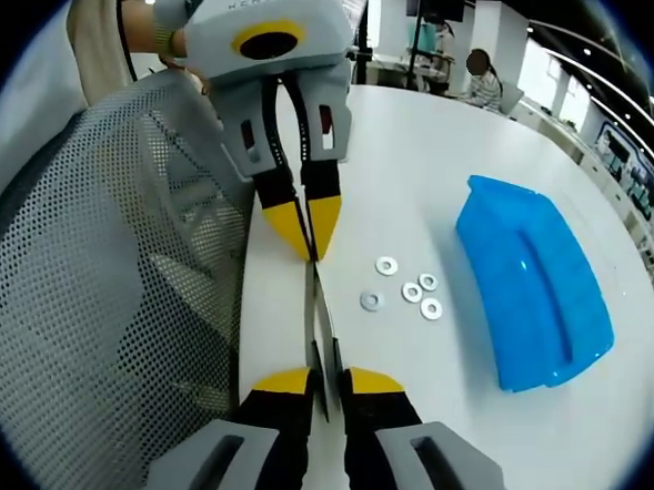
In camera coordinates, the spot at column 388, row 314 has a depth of 14.4 centimeters.
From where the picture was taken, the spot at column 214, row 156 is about 19.6 centimeters away.
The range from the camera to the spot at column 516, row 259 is 11.0 centimeters.
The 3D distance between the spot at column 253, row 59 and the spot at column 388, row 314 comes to 16.6 centimeters.
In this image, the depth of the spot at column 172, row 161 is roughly 15.5 centimeters.
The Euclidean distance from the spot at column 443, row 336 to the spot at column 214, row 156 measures 24.4 centimeters.
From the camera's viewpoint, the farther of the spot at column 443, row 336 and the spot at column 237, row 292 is the spot at column 237, row 292.
